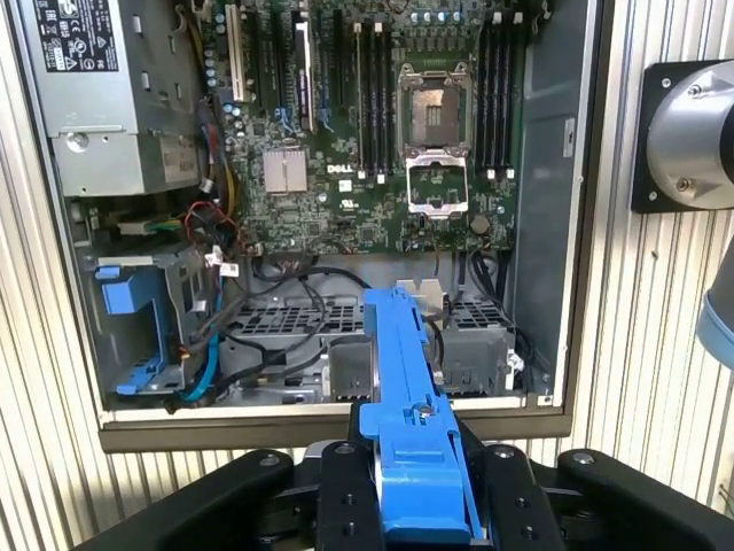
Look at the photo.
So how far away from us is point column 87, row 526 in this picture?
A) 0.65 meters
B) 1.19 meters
A

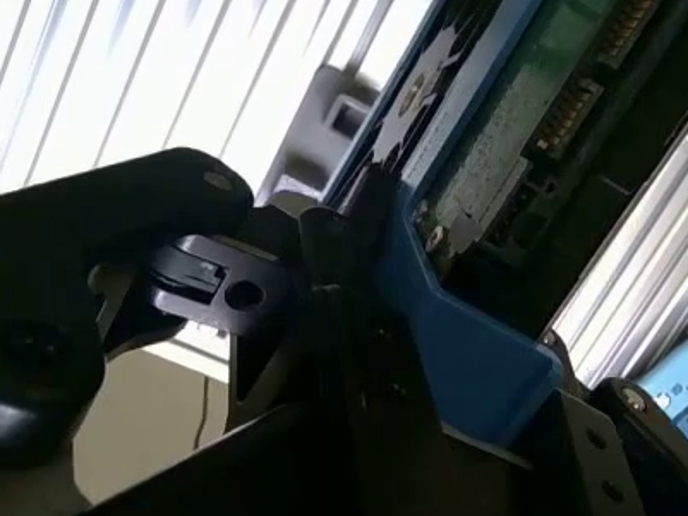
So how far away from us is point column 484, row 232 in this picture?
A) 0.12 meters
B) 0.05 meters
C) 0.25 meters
A

